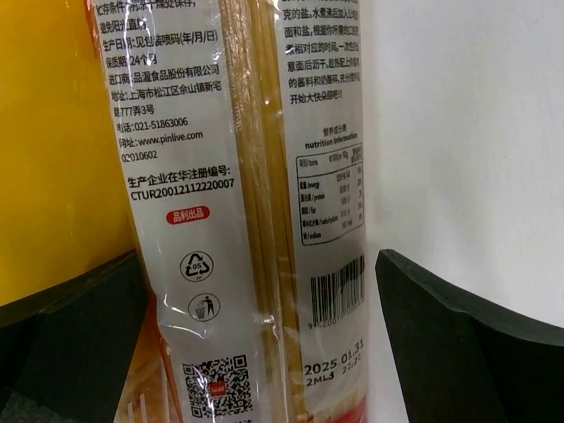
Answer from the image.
<question>How far does point (301,410) lie from the point of view of this shot? [millimeters] A rough figure will do. Answer in a sentence.</question>
<answer>The distance between the lens and point (301,410) is 151 millimetres.</answer>
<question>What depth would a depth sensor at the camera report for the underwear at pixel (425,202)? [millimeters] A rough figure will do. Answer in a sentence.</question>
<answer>I can't spot any underwear.</answer>
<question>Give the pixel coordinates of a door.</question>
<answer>I can't find the door in this picture.</answer>
